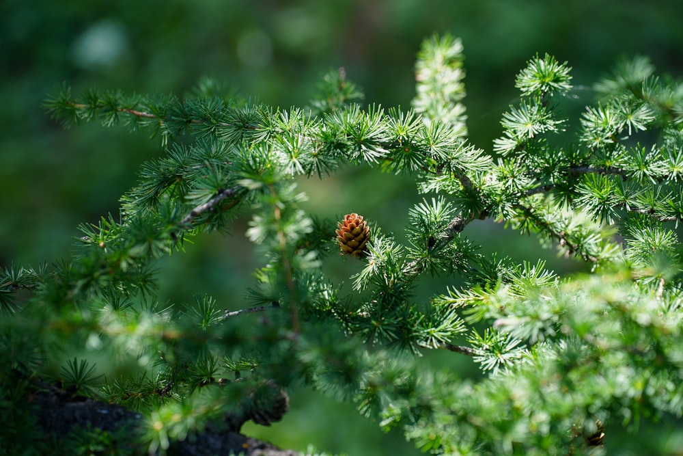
the brown pine cone located at (353,235), width
(in cm) Tell me briefly.

The brown pine cone located at (353,235) measures 2.2 cm across.

How far back from the lens is the brown pine cone located at (353,235)? (in cm) Tell me briefly.

Measured from the camera, the brown pine cone located at (353,235) is 53.2 cm away.

